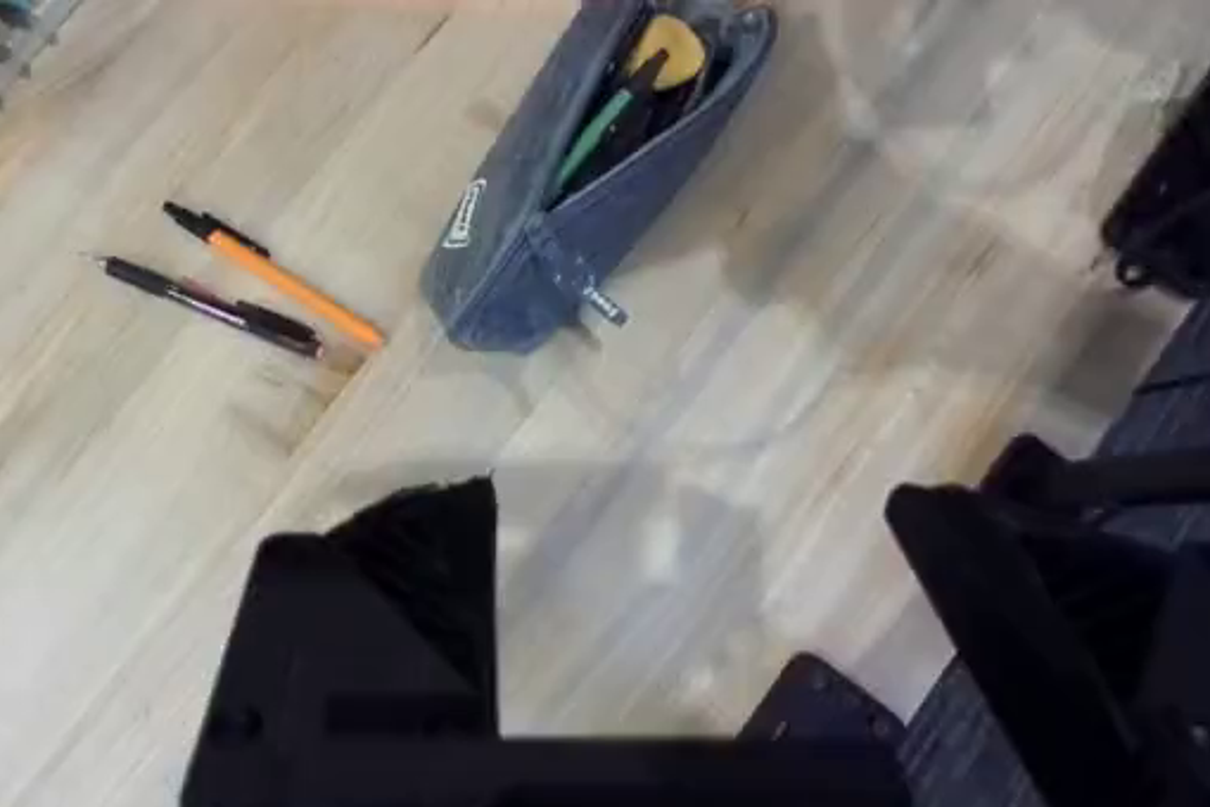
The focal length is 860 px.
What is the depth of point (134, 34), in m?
0.503
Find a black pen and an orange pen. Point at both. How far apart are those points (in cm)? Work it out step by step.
Black pen: at (259, 321), depth ≈ 48.0 cm
Orange pen: at (228, 240), depth ≈ 48.2 cm
Gap across the image ≈ 4.9 cm
Depth gap = 48.2 − 48.0 = 0.2 cm
Total distance = √(gap across the image² + depth gap²) = √(4.9² + 0.2²) = 4.9 cm
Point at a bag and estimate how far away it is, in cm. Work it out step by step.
Position in the image: (535, 248)
Opposite edges: (507, 121), (664, 205)
Size in pixels = √((664 − 507)² + (205 − 121)²) = 178 px
Actual size ≈ 9.1 cm
Depth = focal length × actual size ÷ size in pixels = 860 × 9.1 ÷ 178 = 44.0 cm
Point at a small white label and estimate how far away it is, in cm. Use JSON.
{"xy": [461, 229], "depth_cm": 44.6}
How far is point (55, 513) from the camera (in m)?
0.472
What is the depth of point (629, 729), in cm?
46.9
